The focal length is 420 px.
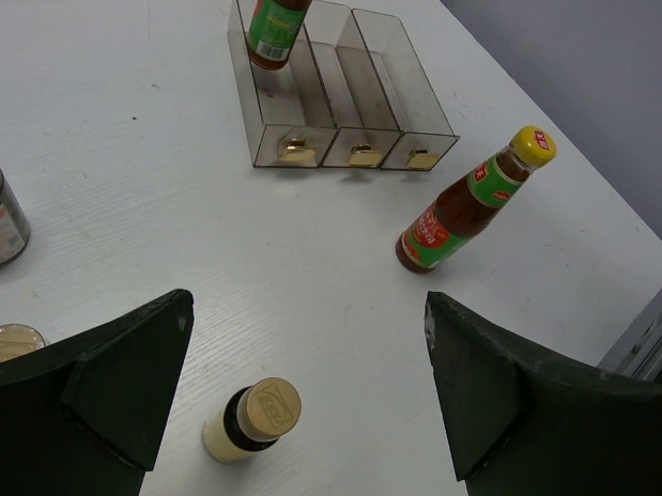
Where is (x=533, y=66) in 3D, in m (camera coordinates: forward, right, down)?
(0.764, 0.365, -0.328)

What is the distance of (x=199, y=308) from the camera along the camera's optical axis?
0.363m

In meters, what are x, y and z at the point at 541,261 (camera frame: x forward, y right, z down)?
(0.546, 0.272, 0.017)

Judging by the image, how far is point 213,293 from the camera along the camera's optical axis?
374mm

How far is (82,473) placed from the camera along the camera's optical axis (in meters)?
0.082

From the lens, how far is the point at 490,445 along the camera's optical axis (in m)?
0.090

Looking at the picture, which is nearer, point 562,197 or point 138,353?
point 138,353

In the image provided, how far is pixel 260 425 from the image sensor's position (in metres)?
0.196

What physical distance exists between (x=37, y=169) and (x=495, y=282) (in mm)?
491

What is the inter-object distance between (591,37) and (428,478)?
0.713 metres

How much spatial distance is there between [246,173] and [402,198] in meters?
0.189

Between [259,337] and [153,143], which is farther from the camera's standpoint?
[153,143]

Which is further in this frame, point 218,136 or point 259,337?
point 218,136

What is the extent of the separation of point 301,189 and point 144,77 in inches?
8.49

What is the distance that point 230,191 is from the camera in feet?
1.413

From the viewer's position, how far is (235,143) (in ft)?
1.519

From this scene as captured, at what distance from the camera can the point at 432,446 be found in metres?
0.378

